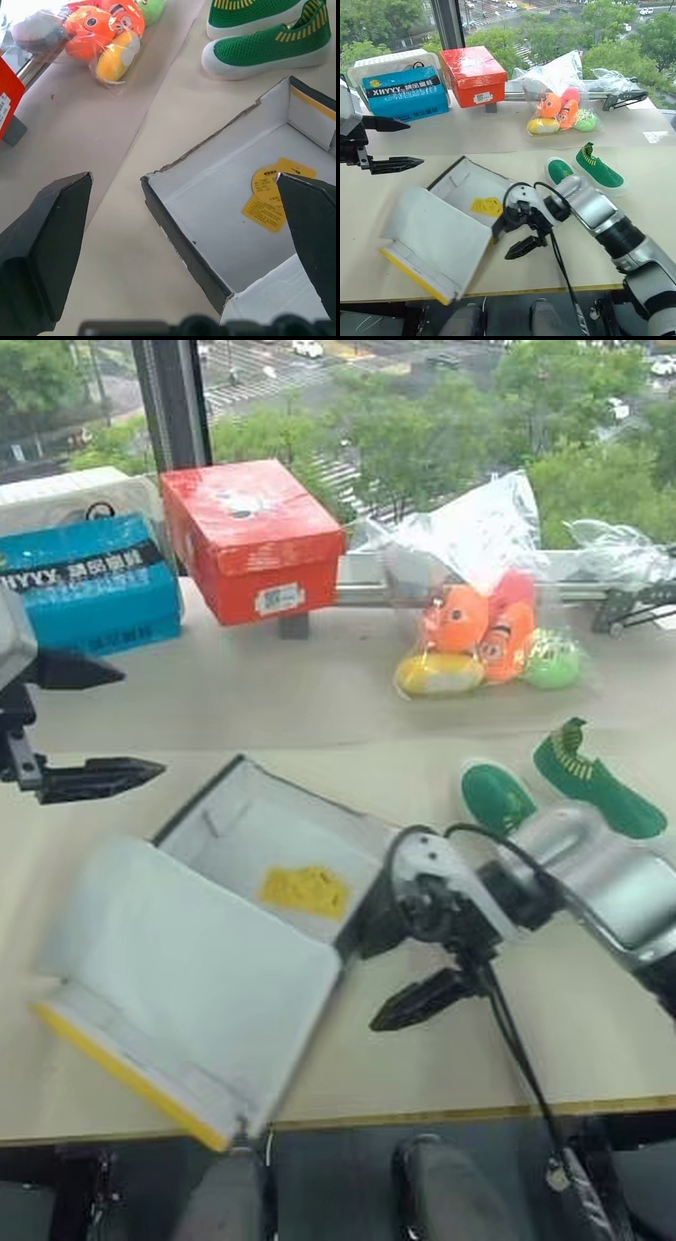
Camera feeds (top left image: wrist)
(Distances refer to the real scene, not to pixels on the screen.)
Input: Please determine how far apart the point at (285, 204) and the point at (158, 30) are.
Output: about 444 millimeters
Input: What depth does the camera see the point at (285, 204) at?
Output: about 98 millimeters
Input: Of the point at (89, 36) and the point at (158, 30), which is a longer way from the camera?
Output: the point at (158, 30)
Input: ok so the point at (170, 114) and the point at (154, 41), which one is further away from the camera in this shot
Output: the point at (154, 41)
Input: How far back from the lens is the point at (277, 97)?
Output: about 276 millimeters
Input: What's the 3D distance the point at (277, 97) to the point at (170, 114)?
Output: about 132 millimeters
